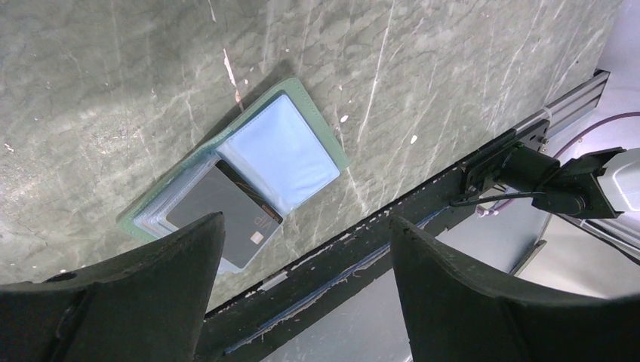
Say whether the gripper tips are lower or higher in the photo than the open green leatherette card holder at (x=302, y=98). In the photo, the gripper tips appear lower than the open green leatherette card holder at (x=302, y=98).
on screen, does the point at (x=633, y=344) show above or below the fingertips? The point at (x=633, y=344) appears below the fingertips in the frame.
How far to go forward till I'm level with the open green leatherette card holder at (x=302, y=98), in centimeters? About 11.3 centimeters along the axis.
